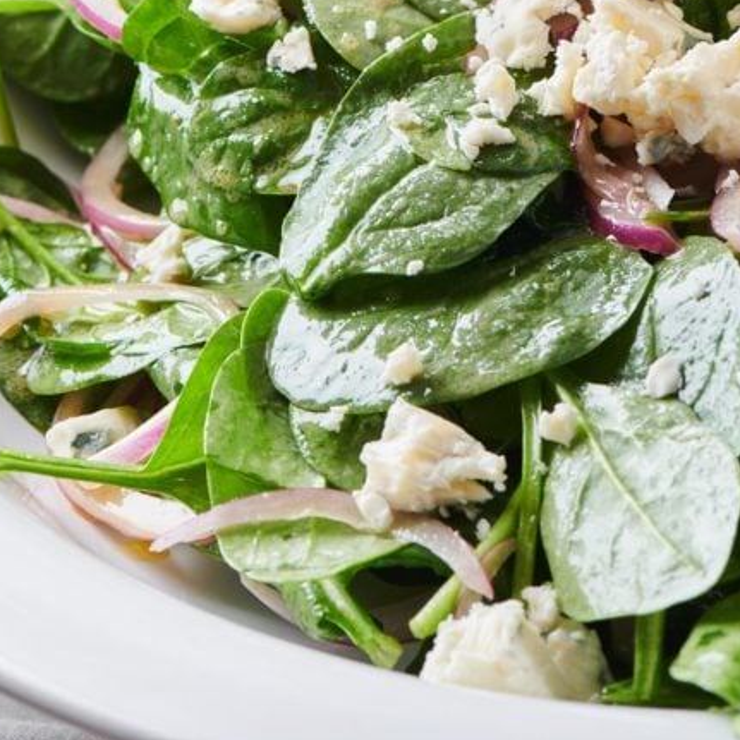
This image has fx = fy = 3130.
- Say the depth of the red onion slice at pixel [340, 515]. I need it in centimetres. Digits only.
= 47
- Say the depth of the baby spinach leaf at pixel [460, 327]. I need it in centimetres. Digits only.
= 48
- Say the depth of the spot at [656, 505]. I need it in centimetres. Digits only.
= 45
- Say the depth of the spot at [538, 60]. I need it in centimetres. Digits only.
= 51
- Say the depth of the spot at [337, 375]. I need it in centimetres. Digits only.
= 48
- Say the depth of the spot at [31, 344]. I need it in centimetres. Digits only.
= 52
